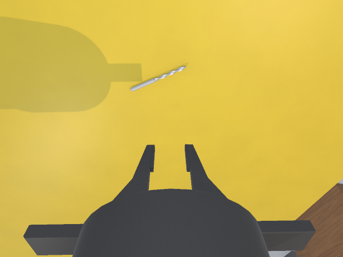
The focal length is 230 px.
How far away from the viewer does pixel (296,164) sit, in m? Looks like 0.333 metres.
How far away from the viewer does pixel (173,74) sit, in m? Looks like 0.241 metres.
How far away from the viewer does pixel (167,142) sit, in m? Looks like 0.301 metres.
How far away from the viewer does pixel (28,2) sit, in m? Looks like 0.197 metres.
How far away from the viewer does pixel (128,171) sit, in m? Looks like 0.333 metres.
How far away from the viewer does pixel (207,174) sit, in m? Looks like 0.341 metres.
